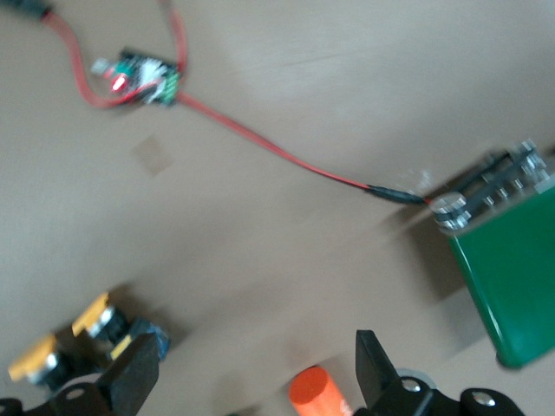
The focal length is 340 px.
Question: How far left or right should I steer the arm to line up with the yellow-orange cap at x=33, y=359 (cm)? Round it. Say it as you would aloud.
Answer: left by twenty centimetres

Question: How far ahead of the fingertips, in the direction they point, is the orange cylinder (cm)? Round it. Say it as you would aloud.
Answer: fourteen centimetres

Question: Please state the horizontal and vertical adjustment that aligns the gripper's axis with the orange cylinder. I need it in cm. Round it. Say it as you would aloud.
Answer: right by four centimetres, then down by thirteen centimetres

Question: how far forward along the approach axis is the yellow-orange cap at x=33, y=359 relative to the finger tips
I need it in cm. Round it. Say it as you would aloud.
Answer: eleven centimetres

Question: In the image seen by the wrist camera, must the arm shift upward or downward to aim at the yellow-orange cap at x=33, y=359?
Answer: down

